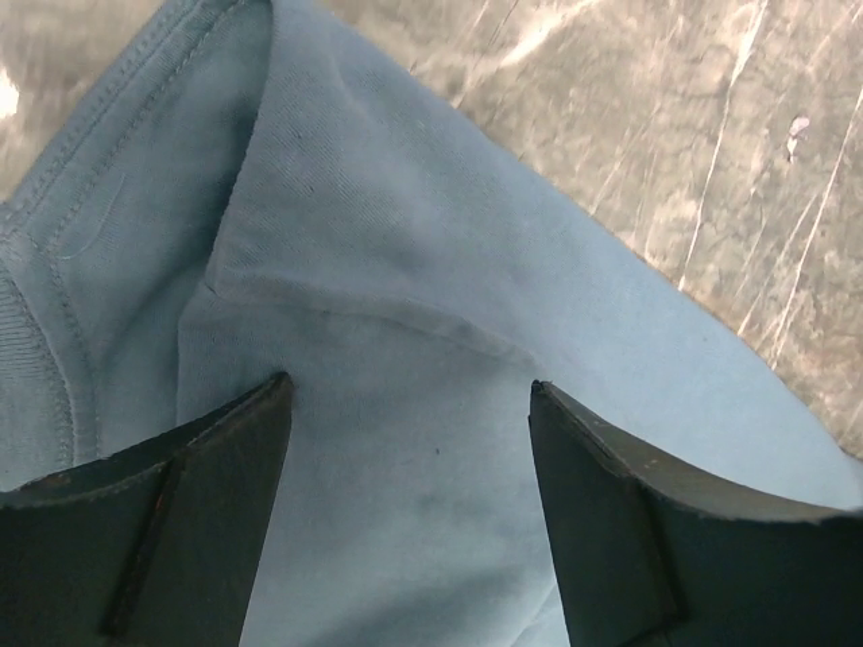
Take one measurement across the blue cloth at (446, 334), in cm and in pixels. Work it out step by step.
Physical size ≈ 16.3 cm
Endpoints: (259, 575), (557, 193)
Size in the image = √((557 - 259)² + (575 - 193)²) = 484 px
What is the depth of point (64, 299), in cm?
11.9
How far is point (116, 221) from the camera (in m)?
0.12
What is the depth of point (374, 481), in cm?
18.5
